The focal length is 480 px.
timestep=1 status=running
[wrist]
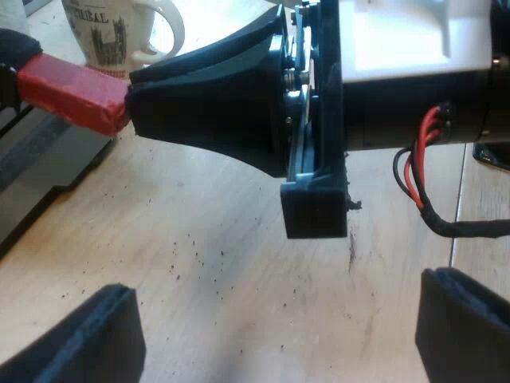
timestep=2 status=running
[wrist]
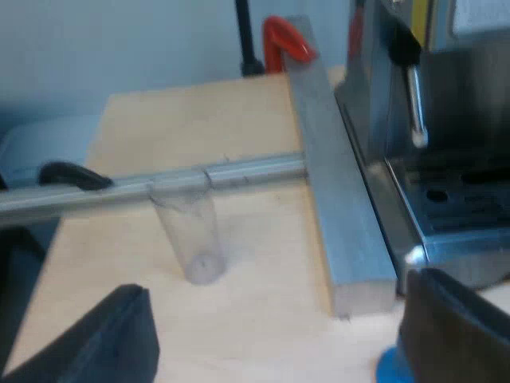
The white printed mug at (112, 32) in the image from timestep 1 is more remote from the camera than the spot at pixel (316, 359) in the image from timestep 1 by 106 mm.
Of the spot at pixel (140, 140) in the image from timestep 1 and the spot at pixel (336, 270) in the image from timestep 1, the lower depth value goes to the spot at pixel (336, 270) in the image from timestep 1.
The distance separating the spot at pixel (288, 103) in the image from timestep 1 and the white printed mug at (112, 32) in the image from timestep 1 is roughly 279 mm.
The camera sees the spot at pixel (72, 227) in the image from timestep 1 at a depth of 335 mm.
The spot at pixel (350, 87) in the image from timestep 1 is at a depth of 163 mm.
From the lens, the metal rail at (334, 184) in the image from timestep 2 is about 467 mm away.
